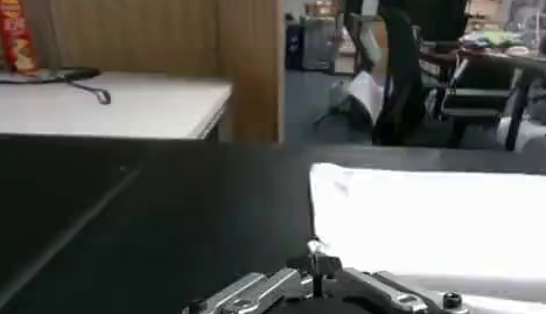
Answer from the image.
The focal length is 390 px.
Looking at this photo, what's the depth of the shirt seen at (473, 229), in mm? ~343 mm
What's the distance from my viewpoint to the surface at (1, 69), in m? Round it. ~1.17 m
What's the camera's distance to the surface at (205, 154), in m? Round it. ~0.52 m
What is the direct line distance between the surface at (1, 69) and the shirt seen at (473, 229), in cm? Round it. ~132 cm
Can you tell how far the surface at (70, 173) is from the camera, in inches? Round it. ~18 in
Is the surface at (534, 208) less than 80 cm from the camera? Yep
